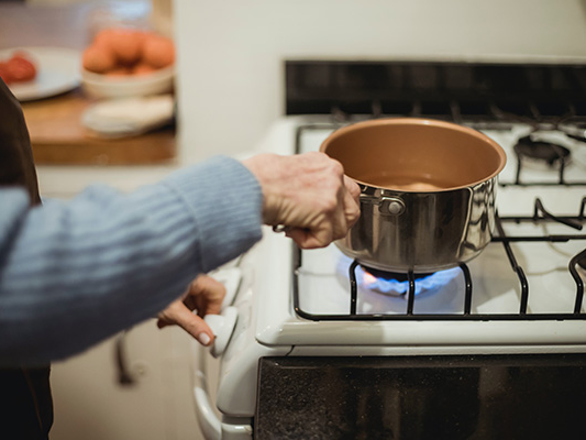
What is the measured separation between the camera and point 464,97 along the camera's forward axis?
1.11 meters

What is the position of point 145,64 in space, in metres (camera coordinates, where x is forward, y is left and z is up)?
(1.39, 0.31, 0.33)

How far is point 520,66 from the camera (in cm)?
108

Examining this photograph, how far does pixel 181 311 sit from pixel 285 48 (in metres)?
0.55

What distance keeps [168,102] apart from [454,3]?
552mm

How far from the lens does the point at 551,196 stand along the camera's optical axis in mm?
902

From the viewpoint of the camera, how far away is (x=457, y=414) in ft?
1.94

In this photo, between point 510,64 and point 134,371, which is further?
point 134,371

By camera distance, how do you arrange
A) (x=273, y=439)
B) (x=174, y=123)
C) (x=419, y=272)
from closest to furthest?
(x=273, y=439) < (x=419, y=272) < (x=174, y=123)

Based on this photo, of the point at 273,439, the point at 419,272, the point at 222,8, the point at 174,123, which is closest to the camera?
the point at 273,439

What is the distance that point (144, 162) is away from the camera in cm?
119

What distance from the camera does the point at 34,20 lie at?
5.73 feet

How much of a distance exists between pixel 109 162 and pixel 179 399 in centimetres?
49

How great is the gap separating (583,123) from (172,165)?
710mm

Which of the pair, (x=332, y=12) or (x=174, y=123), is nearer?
(x=332, y=12)

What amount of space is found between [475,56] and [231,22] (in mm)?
407

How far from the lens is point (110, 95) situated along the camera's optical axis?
51.3 inches

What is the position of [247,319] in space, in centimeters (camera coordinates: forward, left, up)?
(72, 5, -11)

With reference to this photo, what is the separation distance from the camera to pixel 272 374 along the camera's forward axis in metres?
0.64

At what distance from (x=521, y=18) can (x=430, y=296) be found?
1.90 ft

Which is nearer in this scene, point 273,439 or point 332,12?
point 273,439

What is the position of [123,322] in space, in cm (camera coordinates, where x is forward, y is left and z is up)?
(46, 12, -7)

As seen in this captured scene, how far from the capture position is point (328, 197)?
0.57m
